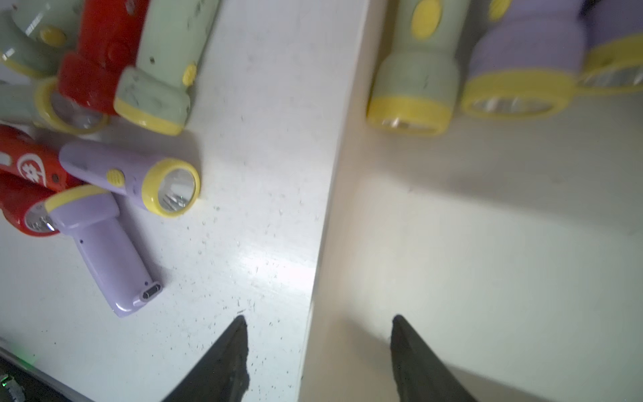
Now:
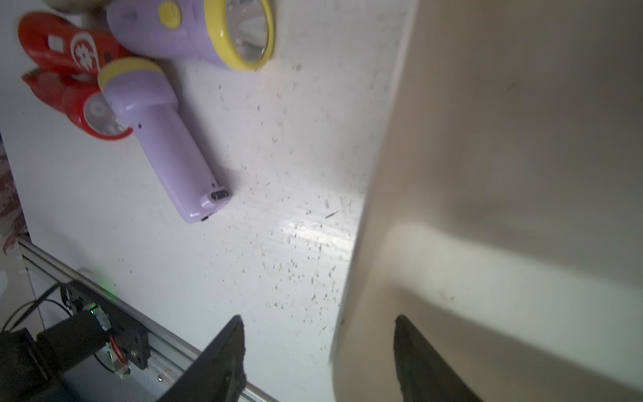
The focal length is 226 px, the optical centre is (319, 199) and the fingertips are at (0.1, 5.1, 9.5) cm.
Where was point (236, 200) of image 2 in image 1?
[167, 291]
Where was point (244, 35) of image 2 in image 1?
[173, 193]
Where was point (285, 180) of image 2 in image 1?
[207, 282]
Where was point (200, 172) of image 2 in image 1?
[134, 274]
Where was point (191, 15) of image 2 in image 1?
[130, 188]
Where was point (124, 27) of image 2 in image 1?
[74, 169]
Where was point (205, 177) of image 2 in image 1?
[139, 278]
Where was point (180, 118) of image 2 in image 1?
[120, 225]
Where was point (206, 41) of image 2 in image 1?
[140, 204]
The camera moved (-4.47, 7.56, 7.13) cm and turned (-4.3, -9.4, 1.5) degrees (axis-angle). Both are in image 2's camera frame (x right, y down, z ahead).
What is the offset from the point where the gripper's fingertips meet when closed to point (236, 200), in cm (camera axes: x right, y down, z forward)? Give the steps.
In image 1: (167, 291)
Lens distortion: small, but non-square pixels can throw off triangulation
Depth ≈ 19.9 cm
Right of the camera = (x - centre x) × depth / focal length = (236 - 319) × 19.9 / 226 = -7.3 cm
Down from the camera = (y - centre y) × depth / focal length = (200 - 199) × 19.9 / 226 = 0.1 cm
From the fingertips = (right, down, depth) - fingertips = (-7.3, 0.1, 19.9) - (0.1, 5.1, 9.5) = (-7.4, -5.0, 10.4) cm
Between the fingers? no
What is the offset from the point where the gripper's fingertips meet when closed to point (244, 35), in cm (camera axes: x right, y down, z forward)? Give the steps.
In image 1: (173, 193)
Lens distortion: small
Without the rotation = (173, 193) rotated by (4.3, 9.4, -1.5) degrees = (220, 180)
Shift in y = 180 - 35 = 145 px
Pixels from centre = 180 - 199 = -19 px
Depth = (focal length × move down - pixels from centre × move ahead) / shift = (226 × 7.56 - (-19) × 7.13) / 145 = (1708.56 - (-135.47)) / 145 = 1844.03 / 145 = 12.7 cm
Right of the camera ≈ -4.2 cm
Down from the camera ≈ -8.6 cm
From the fingertips = (right, down, depth) - fingertips = (-4.2, -8.6, 12.7) - (0.1, 5.1, 9.5) = (-4.3, -13.7, 3.2) cm
Between the fingers? no
